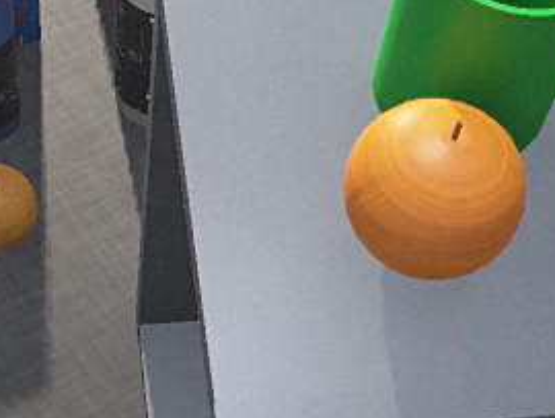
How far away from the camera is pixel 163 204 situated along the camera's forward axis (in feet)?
2.389

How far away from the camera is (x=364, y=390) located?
0.480m

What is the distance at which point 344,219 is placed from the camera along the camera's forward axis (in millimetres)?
522

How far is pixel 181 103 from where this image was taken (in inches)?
21.50

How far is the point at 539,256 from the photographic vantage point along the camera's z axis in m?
0.524
